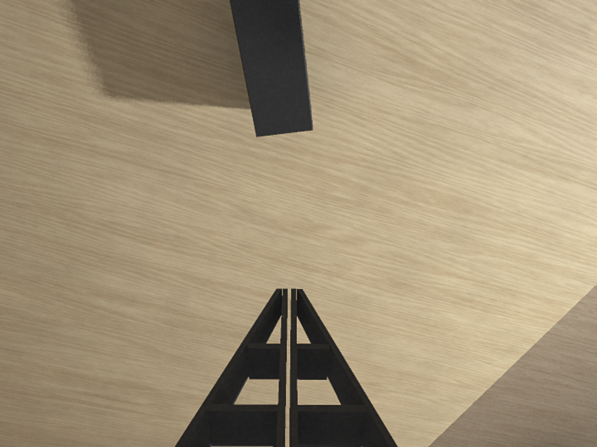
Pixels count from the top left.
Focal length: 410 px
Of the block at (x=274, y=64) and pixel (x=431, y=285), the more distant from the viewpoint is pixel (x=431, y=285).
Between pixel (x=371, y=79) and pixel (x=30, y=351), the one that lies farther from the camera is pixel (x=30, y=351).
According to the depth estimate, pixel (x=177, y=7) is 26.2 cm from the camera.
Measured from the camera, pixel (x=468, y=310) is 42.0 cm away.
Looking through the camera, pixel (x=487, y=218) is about 35.6 cm away.
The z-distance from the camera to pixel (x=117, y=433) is 55.2 cm.
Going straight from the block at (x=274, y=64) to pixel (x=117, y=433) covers 53.7 cm.
